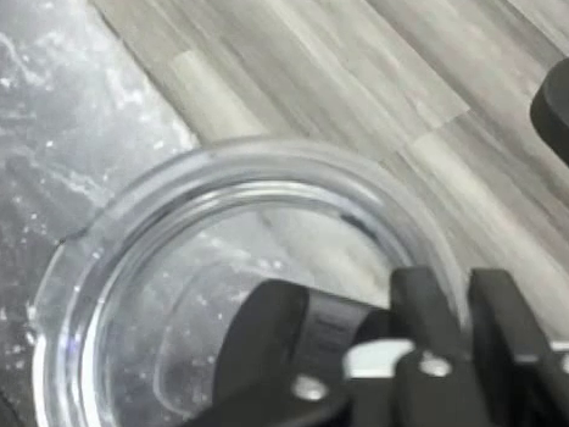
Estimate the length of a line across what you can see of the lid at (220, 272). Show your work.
Actual size ≈ 8.7 cm
Opposite edges: (33, 373), (392, 180)
Size in pixels = √((392 − 33)² + (373 − 180)²) = 408 px
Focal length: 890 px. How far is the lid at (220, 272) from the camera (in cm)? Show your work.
Distance = focal length × actual size ÷ size in pixels = 890 × 8.7 ÷ 408 = 19.0 cm
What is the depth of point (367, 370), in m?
0.14
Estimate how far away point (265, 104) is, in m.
1.28
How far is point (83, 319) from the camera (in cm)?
19.0
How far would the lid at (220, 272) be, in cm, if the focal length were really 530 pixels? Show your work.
Distance = focal length × actual size ÷ size in pixels = 530 × 8.7 ÷ 408 = 11.3 cm
